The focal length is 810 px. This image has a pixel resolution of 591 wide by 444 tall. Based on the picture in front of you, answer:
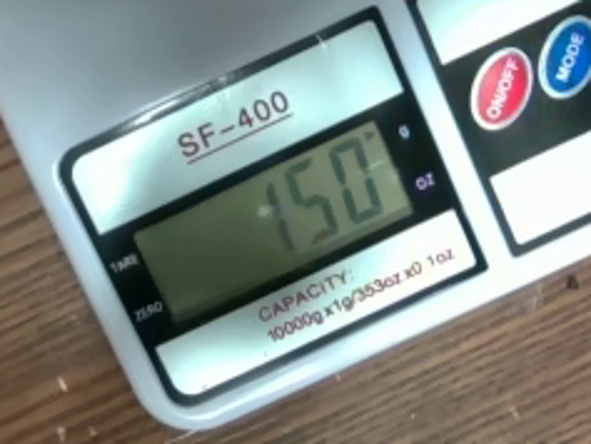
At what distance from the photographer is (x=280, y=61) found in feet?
0.52

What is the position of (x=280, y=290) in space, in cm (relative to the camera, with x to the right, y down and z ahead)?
(-0.3, 1.4, 16.0)

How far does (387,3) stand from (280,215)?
0.04m

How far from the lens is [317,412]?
0.18 metres

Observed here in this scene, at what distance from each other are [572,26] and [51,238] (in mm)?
114

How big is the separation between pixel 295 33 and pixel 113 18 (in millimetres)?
35

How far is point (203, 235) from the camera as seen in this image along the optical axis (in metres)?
0.16

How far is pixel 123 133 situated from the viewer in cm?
15.4

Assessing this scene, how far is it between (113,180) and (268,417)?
0.06m

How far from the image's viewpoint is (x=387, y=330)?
0.16 m

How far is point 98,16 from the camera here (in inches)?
6.03

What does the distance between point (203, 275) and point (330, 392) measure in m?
0.04

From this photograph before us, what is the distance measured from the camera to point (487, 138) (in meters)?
0.16

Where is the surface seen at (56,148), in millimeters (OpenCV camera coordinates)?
(-46, -14, 153)

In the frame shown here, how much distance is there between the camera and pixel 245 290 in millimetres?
159

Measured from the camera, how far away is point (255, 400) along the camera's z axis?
161 millimetres

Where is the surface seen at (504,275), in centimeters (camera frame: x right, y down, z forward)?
(4.1, 1.1, 16.6)

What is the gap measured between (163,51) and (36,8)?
0.03m
